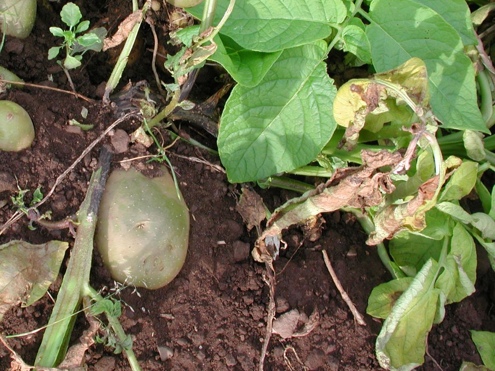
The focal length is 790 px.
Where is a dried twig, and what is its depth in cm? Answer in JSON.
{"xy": [63, 175], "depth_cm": 60.8}
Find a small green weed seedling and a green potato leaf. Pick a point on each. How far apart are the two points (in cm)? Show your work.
Small green weed seedling: at (73, 38), depth ~ 61.0 cm
Green potato leaf: at (278, 14), depth ~ 59.6 cm
Offset across the image ~ 15.5 cm
Depth offset = 61.0 - 59.6 = 1.4 cm
Total distance = sqrt(offset across the image**2 + depth offset**2) = sqrt(15.5**2 + 1.4**2) = 15.6 cm
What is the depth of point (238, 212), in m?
0.649
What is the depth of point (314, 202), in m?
0.593
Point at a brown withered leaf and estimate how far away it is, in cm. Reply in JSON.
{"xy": [340, 192], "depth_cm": 57.2}
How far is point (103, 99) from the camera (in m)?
0.631
